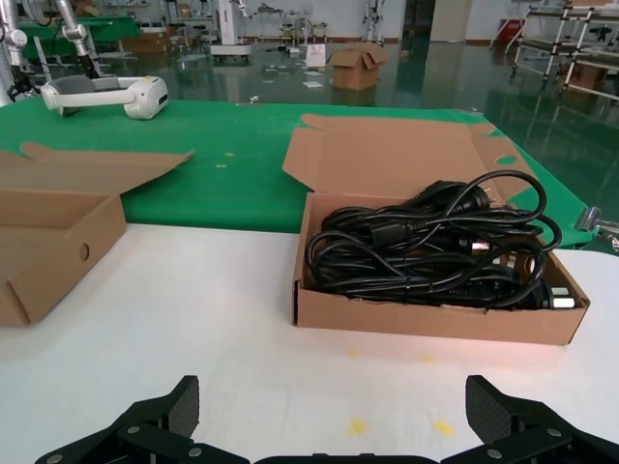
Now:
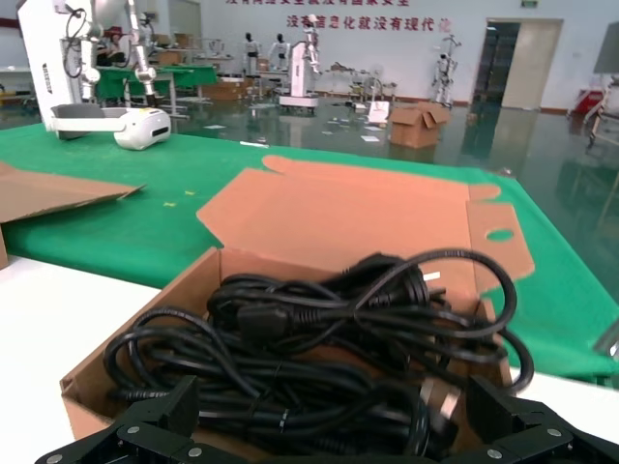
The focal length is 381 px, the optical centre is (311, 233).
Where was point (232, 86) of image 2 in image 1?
[155, 37]
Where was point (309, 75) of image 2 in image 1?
[238, 21]
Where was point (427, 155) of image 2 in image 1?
[369, 96]
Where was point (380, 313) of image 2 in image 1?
[465, 216]
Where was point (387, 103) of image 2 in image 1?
[323, 46]
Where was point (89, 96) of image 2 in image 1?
[18, 62]
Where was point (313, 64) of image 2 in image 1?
[242, 7]
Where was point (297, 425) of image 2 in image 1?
[440, 285]
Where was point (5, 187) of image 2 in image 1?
[60, 167]
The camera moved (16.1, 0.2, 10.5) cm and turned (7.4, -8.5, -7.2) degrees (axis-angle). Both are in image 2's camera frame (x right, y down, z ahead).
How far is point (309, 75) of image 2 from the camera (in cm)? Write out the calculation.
Same point in image 1: (238, 21)
Lens distortion: small
With the camera's turn undone = (238, 21) rotated by (-7.4, 8.5, 7.2) degrees = (320, 80)
Parallax in x = 320 − 309 = 11 px
Pixels from centre = 320 − 311 = 9 px
Depth = (focal length × move right − pixels from centre × move ahead) ÷ parallax = (381 × 16.1 − 9 × 10.5) ÷ 11 = (6134.1 − 94.5) ÷ 11 = 6039.6 ÷ 11 = 549.1 cm
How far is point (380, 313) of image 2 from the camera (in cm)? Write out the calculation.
Same point in image 1: (465, 216)
Lens distortion: small
With the camera's turn undone = (465, 216) rotated by (-7.4, 8.5, 7.2) degrees = (534, 291)
Parallax in x = 534 − 380 = 154 px
Pixels from centre = 534 − 311 = 223 px
Depth = (focal length × move right − pixels from centre × move ahead) ÷ parallax = (381 × 16.1 − 223 × 10.5) ÷ 154 = (6134.1 − 2341.5) ÷ 154 = 3792.6 ÷ 154 = 24.6 cm
